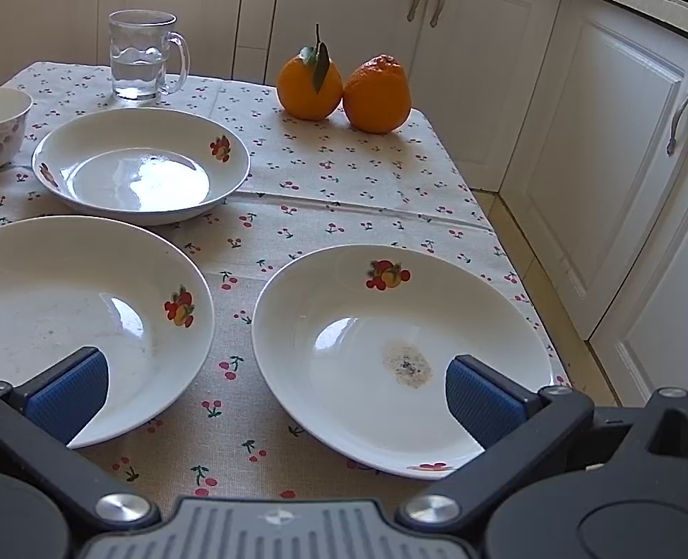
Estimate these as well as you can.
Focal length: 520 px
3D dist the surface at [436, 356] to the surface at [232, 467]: 150 mm
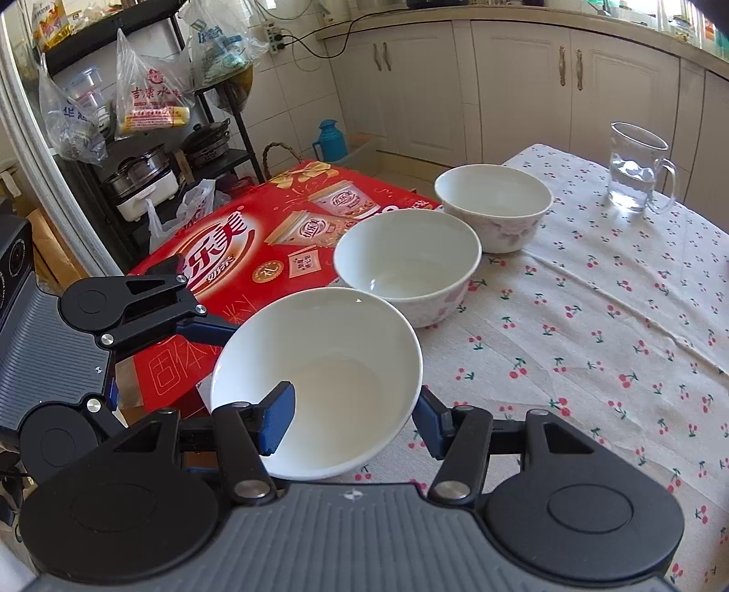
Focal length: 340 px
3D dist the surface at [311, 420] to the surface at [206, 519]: 124 mm
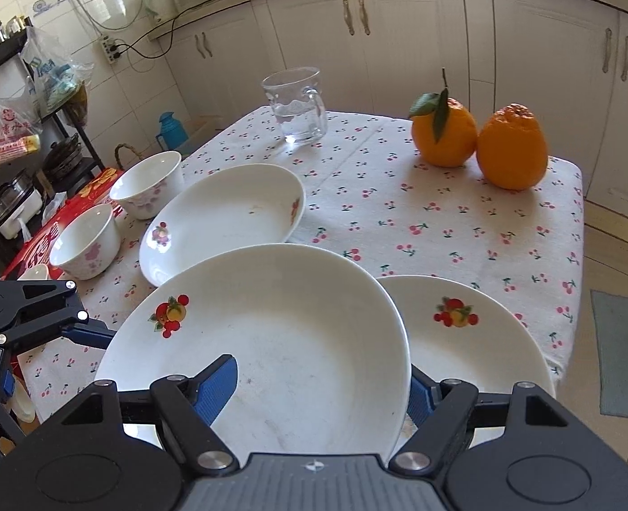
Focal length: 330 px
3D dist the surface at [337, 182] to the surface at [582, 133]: 929 mm
